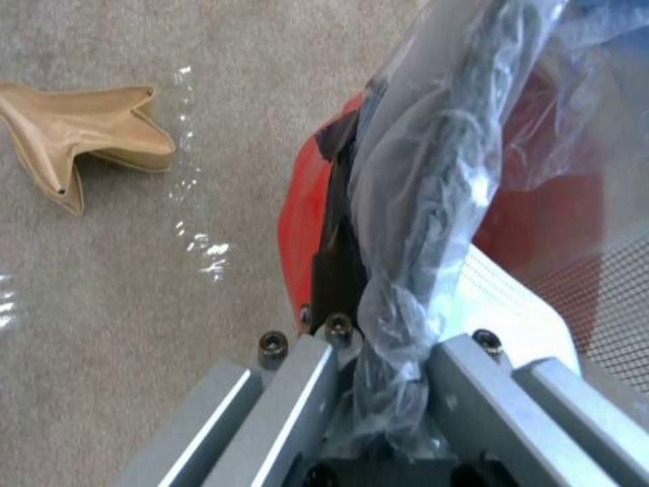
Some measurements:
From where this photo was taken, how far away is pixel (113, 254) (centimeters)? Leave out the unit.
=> 35.2
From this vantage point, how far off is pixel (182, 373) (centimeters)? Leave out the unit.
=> 36.3
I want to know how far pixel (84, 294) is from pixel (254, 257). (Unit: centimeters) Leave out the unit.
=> 17.9
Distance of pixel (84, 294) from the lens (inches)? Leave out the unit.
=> 13.1
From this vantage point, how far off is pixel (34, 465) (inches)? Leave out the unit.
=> 11.4
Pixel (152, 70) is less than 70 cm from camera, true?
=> yes
